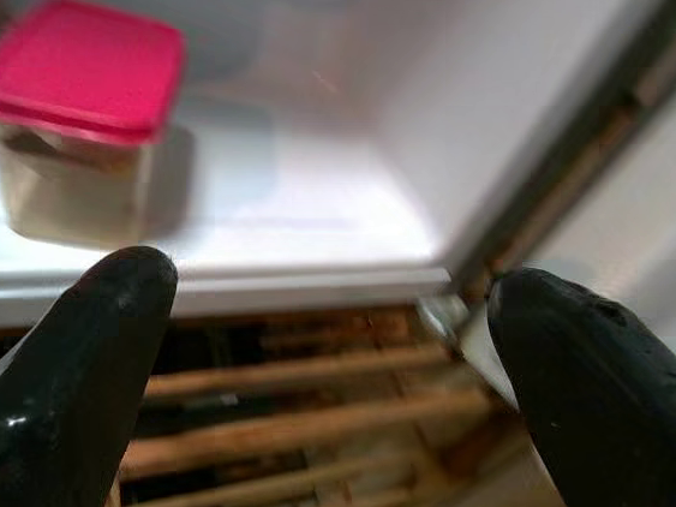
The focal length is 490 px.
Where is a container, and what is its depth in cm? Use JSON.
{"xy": [73, 89], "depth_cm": 17.7}
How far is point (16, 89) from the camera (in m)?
0.17
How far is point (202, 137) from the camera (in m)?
0.31
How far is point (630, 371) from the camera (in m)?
0.07
